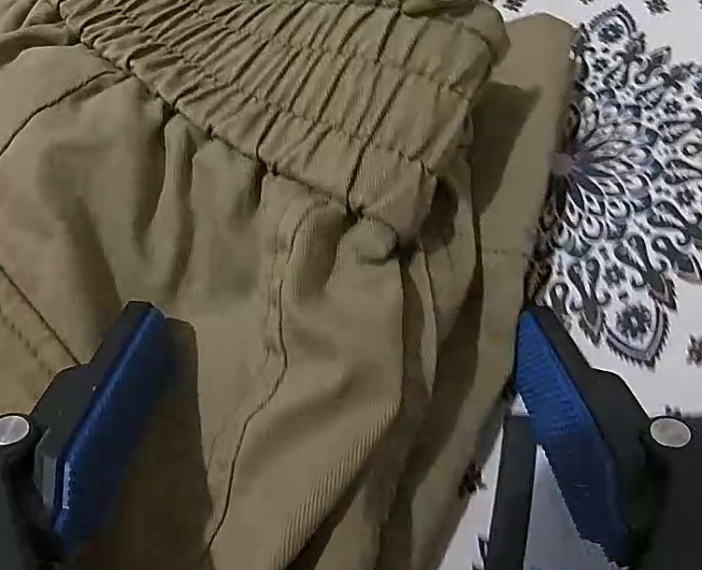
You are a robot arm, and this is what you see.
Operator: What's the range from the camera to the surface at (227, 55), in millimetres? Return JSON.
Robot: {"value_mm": 142}
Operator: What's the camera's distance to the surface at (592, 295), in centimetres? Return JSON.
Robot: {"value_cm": 12}
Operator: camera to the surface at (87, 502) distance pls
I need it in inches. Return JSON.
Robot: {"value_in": 3}
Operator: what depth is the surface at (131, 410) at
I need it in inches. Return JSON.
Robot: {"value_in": 4}
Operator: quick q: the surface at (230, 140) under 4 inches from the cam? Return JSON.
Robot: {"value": false}
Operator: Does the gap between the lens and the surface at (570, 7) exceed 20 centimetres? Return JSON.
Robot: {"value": false}
